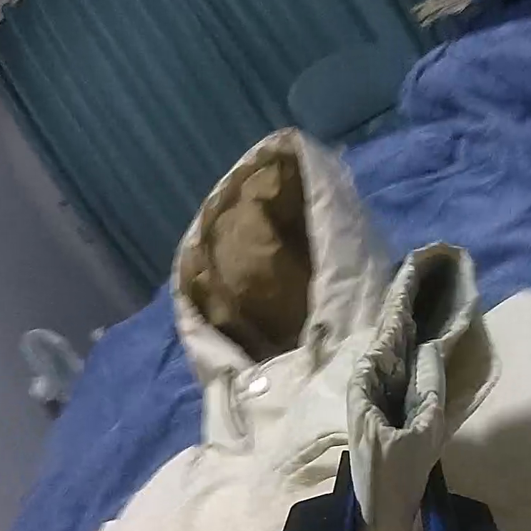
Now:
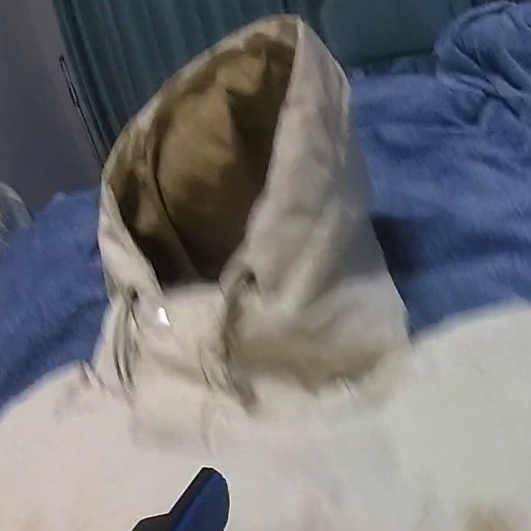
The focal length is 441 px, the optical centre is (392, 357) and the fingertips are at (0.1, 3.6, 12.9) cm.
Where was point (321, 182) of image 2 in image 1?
[354, 248]
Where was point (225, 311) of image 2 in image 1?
[311, 362]
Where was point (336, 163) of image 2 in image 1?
[359, 231]
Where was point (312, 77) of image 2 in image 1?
[320, 172]
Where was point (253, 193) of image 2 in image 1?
[305, 271]
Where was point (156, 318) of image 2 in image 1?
[255, 384]
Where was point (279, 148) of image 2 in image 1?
[314, 232]
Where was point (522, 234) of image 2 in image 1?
[516, 241]
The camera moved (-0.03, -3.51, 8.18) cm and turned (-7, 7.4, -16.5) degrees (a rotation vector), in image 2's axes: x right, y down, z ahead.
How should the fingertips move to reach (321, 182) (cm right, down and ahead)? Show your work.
Match in image 1: (354, 248)
Lens distortion: too large to triangulate
Depth by eye ≈ 23.0 cm
Right of the camera ≈ -4.0 cm
Down from the camera ≈ -9.8 cm
Offset = (right, down, depth) - fingertips = (-4.0, -9.8, 23.0) - (0.1, 3.6, 12.9) = (-4.1, -13.4, 10.1) cm
Between the fingers? no
